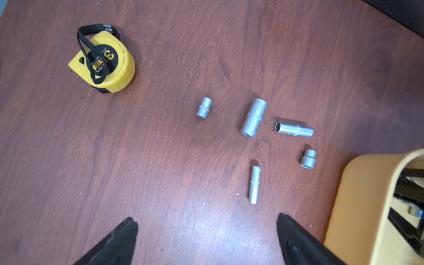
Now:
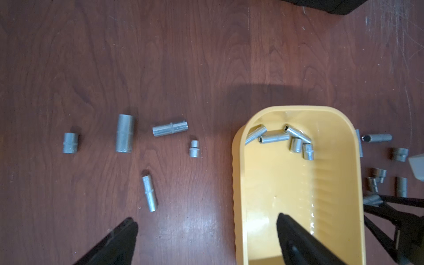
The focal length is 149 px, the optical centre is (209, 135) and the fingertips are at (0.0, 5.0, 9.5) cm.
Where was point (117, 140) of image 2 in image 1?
[247, 121]
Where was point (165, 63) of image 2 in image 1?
[304, 66]
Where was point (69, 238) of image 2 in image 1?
[170, 196]
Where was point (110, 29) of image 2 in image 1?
[267, 18]
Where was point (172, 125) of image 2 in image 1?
[299, 128]
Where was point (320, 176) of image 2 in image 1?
out of view
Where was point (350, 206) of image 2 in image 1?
out of view
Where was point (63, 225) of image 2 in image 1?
[169, 181]
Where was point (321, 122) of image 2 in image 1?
out of view
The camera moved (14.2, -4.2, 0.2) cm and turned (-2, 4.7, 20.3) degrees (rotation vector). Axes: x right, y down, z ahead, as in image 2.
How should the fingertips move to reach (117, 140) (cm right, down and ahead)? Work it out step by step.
Match in image 1: (247, 121)
Lens distortion: small
Without the rotation = (247, 121) rotated by (2, -4.7, -20.3) degrees = (227, 106)
Parallax in x = 227 - 117 = 110 px
Pixels from centre = 227 - 209 = 18 px
Depth = (focal length * move right - pixels from centre * move ahead) / parallax = (149 * 14.2 - 18 * 0.2) / 110 = (2115.8 - 3.6) / 110 = 2112.2 / 110 = 19.2 cm
Right of the camera = (x - centre x) * depth / focal length = (117 - 209) * 19.2 / 149 = -11.9 cm
Down from the camera = (y - centre y) * depth / focal length = (140 - 135) * 19.2 / 149 = 0.6 cm
Offset = (right, down, depth) - fingertips = (-11.9, 0.6, 19.2) - (0.0, 5.0, 9.5) = (-11.9, -4.4, 9.7) cm
Between the fingers? no
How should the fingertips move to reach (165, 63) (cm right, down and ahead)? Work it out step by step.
Match in image 1: (304, 66)
Lens distortion: small
Without the rotation = (304, 66) rotated by (2, -4.7, -20.3) degrees = (260, 36)
Parallax in x = 260 - 165 = 95 px
Pixels from centre = 260 - 209 = 51 px
Depth = (focal length * move right - pixels from centre * move ahead) / parallax = (149 * 14.2 - 51 * 0.2) / 95 = (2115.8 - 10.2) / 95 = 2105.6 / 95 = 22.2 cm
Right of the camera: about -6.5 cm
Down from the camera: about -10.0 cm
Offset = (right, down, depth) - fingertips = (-6.5, -10.0, 22.2) - (0.0, 5.0, 9.5) = (-6.5, -15.0, 12.7) cm
Between the fingers? no
